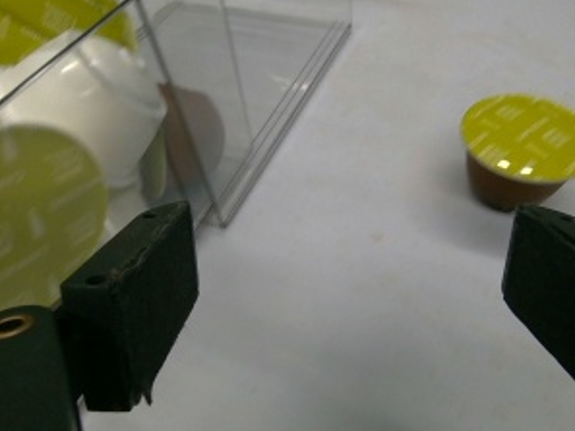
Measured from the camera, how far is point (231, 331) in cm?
16.7

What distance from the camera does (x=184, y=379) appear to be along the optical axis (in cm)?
15.8

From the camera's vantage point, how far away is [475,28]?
28.4 centimetres

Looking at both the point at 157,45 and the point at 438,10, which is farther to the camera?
the point at 438,10

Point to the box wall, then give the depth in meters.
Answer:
(235, 105), 0.198 meters

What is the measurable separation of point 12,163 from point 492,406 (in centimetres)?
16.1

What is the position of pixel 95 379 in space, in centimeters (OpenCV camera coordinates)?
(-3.1, 2.6, 6.9)

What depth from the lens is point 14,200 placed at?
10.6 cm

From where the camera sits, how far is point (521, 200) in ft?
0.57

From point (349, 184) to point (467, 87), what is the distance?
0.11 m

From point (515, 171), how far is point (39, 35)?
0.616 ft

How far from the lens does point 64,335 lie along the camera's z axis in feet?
0.22

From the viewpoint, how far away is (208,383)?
15.6cm

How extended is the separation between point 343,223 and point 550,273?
11.8 centimetres

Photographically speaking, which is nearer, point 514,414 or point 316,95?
point 514,414

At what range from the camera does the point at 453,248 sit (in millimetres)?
180

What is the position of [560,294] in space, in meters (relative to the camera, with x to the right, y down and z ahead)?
(0.052, 0.015, 0.077)

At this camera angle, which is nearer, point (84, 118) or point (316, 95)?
point (84, 118)
